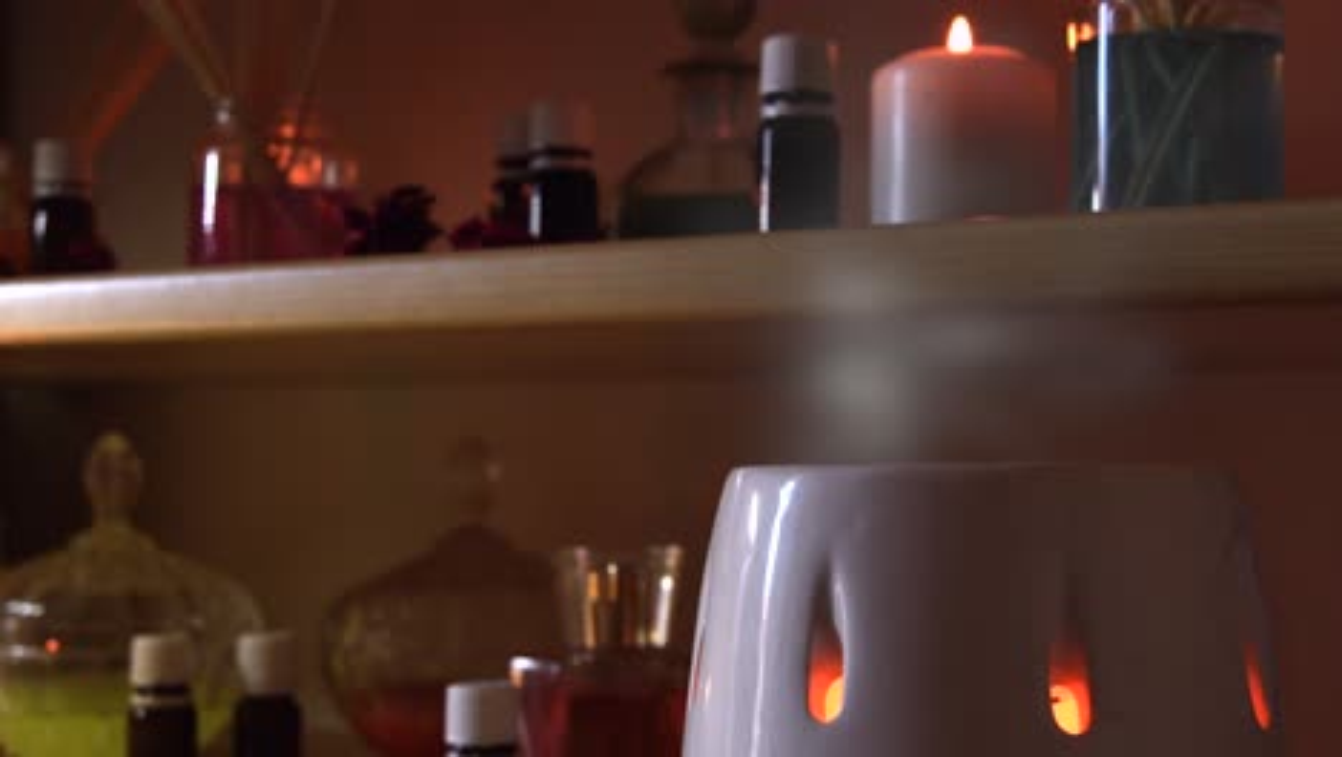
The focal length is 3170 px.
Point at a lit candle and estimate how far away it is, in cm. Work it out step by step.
Location: (964, 133)
Endpoints: (873, 162), (1056, 104)
Span in the image = √((1056 − 873)² + (162 − 104)²) = 192 px
Physical span ≈ 6.8 cm
Depth = focal length × physical span ÷ span in the image = 3170 × 6.8 ÷ 192 = 112.3 cm
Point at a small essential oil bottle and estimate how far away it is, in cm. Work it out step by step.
Location: (798, 136)
Endpoints: (798, 35), (798, 227)
Span in the image = 227 − 35 = 192 px
Physical span ≈ 7.0 cm
Depth = focal length × physical span ÷ span in the image = 3170 × 7.0 ÷ 192 = 115.6 cm
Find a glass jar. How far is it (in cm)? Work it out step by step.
Location: (698, 156)
Endpoints: (663, 236), (735, 58)
Span in the image = √((735 − 663)² + (236 − 58)²) = 192 px
Physical span ≈ 7.5 cm
Depth = focal length × physical span ÷ span in the image = 3170 × 7.5 ÷ 192 = 123.8 cm
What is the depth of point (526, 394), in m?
1.451
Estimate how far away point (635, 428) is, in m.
1.412
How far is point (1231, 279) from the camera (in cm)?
98.6
